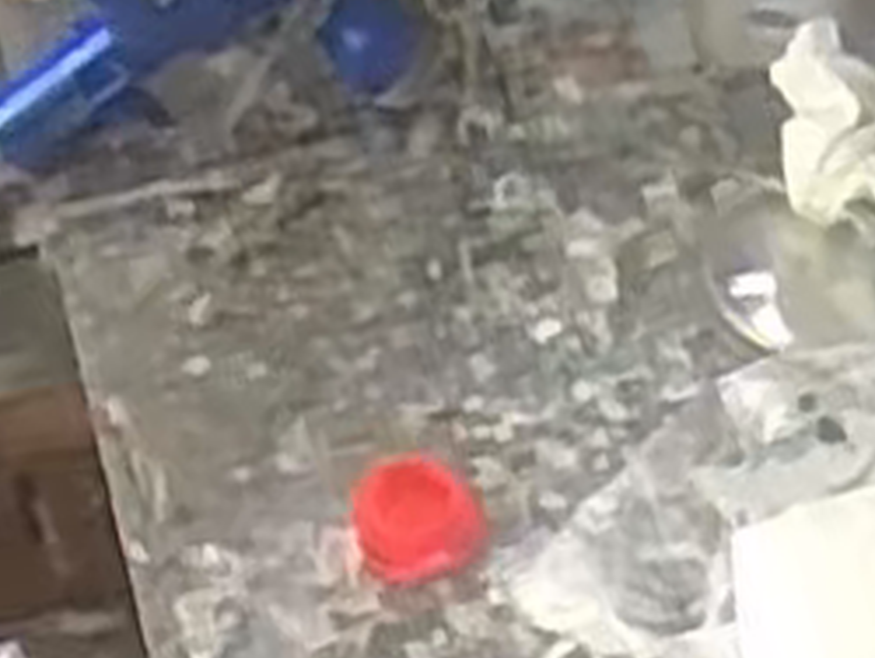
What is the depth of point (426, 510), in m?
0.695
